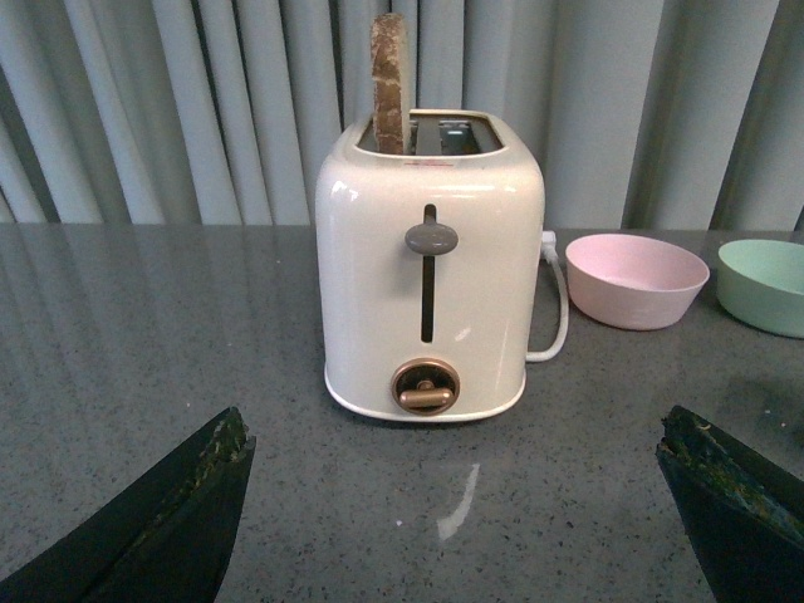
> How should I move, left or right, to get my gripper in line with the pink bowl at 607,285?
right
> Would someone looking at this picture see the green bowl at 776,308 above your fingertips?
yes
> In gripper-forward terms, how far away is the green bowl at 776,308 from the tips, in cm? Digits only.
26.6
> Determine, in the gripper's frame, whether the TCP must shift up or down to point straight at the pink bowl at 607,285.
down
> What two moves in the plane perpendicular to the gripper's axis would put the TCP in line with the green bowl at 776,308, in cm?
right 29.2, then down 12.9
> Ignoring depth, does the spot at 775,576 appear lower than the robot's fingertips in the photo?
yes
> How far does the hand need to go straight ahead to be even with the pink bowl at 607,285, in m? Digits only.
0.274
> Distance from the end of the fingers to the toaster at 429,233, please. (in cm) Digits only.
13.4
